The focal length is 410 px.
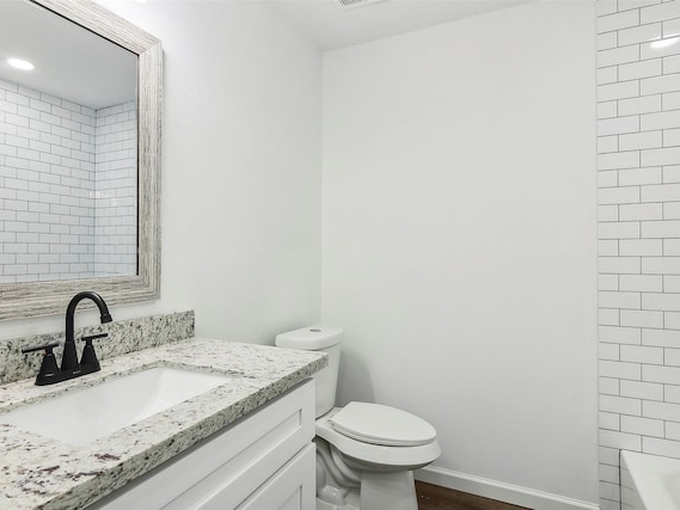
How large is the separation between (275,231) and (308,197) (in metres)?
0.40

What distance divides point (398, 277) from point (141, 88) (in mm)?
1517

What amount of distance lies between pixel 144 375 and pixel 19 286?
38cm

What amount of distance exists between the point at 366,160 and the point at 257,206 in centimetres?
78

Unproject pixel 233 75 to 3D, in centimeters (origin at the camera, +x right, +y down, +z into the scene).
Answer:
(-46, -78, 177)

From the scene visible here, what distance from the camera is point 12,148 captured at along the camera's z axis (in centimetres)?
99

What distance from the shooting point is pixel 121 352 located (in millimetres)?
1221

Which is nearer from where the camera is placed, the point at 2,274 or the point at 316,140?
the point at 2,274

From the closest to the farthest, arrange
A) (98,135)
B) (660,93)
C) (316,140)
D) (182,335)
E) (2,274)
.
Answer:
1. (2,274)
2. (98,135)
3. (182,335)
4. (660,93)
5. (316,140)

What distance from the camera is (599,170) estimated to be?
188 centimetres

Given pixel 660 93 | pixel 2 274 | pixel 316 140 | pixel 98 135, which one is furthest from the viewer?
pixel 316 140

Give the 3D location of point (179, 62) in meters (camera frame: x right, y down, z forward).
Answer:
(-0.59, -0.70, 1.49)

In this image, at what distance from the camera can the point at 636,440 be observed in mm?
1807

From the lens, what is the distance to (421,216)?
88.1 inches

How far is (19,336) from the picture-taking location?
99 centimetres

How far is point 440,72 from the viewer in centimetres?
220

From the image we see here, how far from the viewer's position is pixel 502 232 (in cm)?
206

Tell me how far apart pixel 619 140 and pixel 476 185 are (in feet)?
2.05

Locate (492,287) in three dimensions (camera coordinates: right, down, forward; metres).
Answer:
(0.77, 0.16, 2.08)

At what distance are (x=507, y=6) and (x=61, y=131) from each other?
204 cm

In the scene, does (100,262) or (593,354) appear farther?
(593,354)

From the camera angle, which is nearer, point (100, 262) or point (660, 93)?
point (100, 262)

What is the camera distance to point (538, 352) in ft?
6.51
